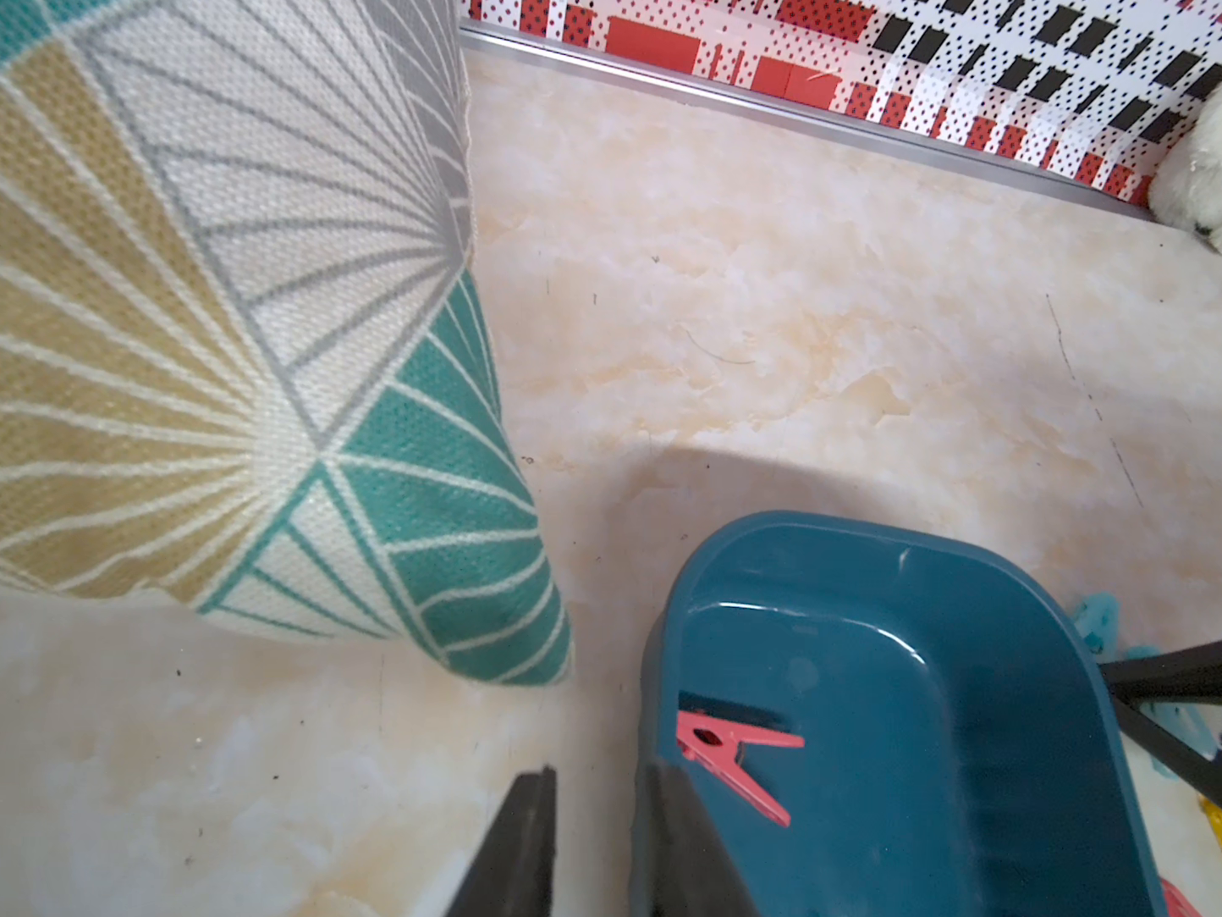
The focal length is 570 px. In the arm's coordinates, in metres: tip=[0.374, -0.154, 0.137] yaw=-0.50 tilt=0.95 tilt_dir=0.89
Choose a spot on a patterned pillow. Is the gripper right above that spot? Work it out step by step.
Patterned pillow: at (134, 356)
Where the gripper would land: (511, 786)
Error right in the image ≈ -0.082 m
Error up in the image ≈ 0.063 m
Image right, in the arm's axes = (cos(yaw), sin(yaw)) = (cos(-0.50), sin(-0.50)) = (0.878, -0.479)
Image up, in the arm's axes = (-sin(yaw), cos(yaw)) = (0.479, 0.878)
Move = error right × image right + error up × image up = -0.082 × (0.878, -0.479) + 0.063 × (0.479, 0.878) = (-0.042, 0.095) m
Goal = tip + move = (0.374, -0.154) + (-0.042, 0.095) = (0.332, -0.059) m
Distance to move = √((-0.042)² + 0.095²) = 0.104 m
Lined up (within 0.02 m)? 0.104 ≥ 0.02, so no
